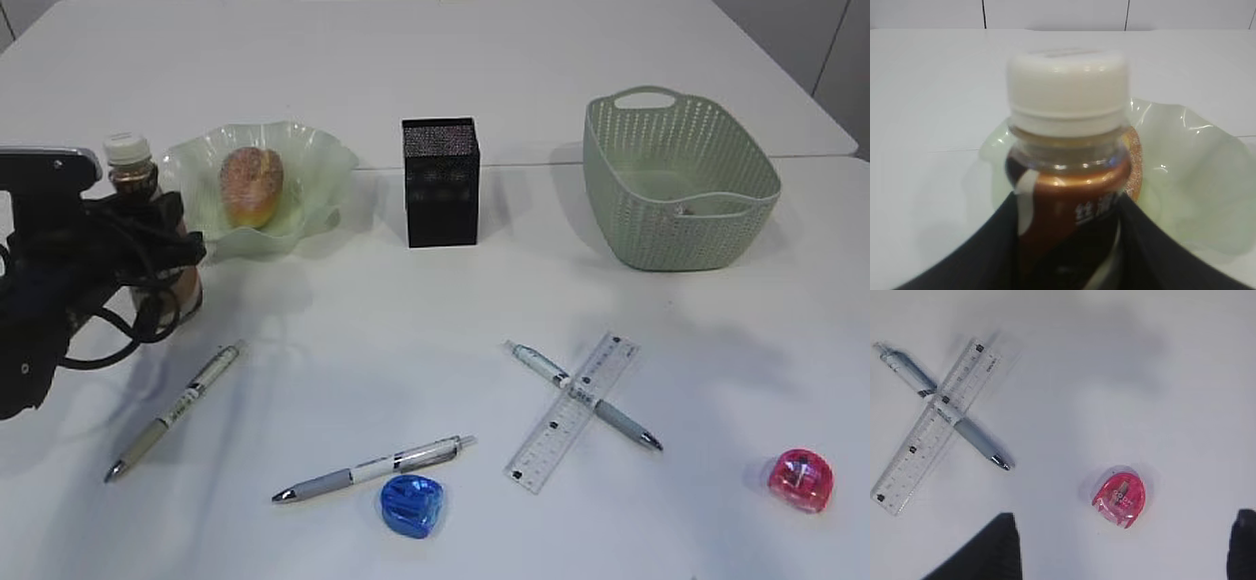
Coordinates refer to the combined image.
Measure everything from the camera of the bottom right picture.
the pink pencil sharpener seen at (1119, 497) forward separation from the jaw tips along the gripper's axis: 19.7 cm
